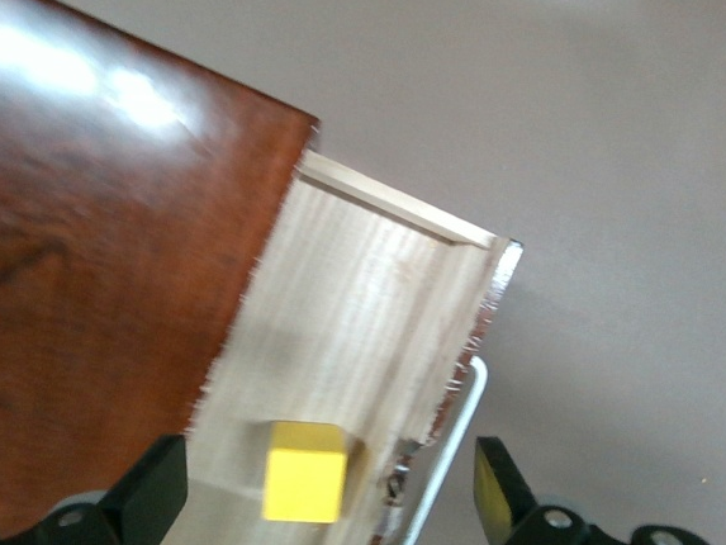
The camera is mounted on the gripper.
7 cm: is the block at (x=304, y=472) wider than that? nope
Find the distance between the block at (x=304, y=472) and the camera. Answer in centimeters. Approximately 31.7 cm.
